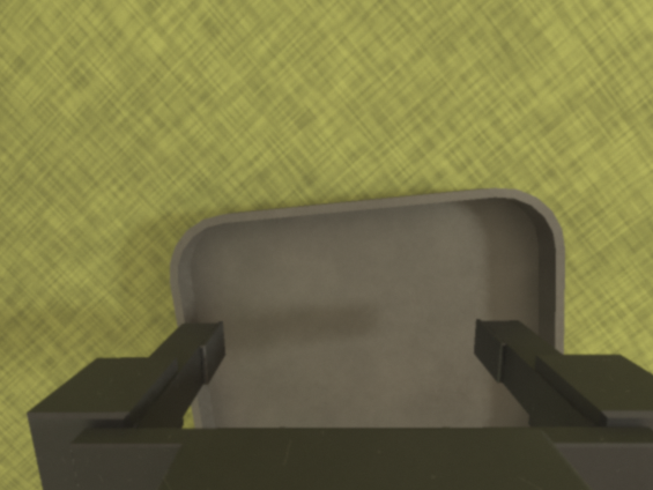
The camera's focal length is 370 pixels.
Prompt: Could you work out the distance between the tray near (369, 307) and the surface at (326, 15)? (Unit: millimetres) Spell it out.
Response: One hundred thirty millimetres

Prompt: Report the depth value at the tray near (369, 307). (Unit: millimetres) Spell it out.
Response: One hundred seventy-six millimetres

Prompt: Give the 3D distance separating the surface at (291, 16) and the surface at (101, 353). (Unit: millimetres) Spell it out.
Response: One hundred eighty-six millimetres

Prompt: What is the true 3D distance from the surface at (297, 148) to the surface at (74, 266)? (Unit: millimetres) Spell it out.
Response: One hundred twenty-five millimetres

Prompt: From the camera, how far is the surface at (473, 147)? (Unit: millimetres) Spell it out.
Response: One hundred sixty-seven millimetres

